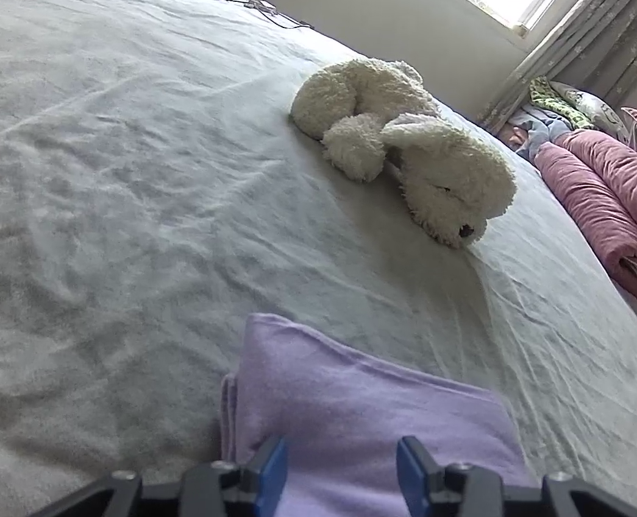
Which sits further from the lens, the surface at (529, 340) or the surface at (173, 209)?

The surface at (529, 340).

Give me the range from the camera to the surface at (16, 492). No need to be exact.

Approximately 11 centimetres.

How far from the camera would you say the surface at (107, 31) is? No need to be exact.

Maybe 50 centimetres.

